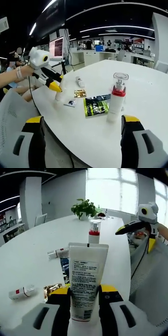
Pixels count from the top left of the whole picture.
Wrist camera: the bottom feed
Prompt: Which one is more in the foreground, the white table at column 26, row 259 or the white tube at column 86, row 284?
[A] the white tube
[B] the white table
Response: [A] the white tube

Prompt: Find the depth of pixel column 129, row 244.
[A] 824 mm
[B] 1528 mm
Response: [B] 1528 mm

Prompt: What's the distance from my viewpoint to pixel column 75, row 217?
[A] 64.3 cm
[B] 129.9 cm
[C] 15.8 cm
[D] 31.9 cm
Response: [B] 129.9 cm

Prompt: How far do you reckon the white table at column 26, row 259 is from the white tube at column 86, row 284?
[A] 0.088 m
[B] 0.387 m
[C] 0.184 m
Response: [B] 0.387 m

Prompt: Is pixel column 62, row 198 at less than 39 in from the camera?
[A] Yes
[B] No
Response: [B] No

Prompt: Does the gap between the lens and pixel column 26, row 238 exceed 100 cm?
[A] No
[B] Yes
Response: [A] No

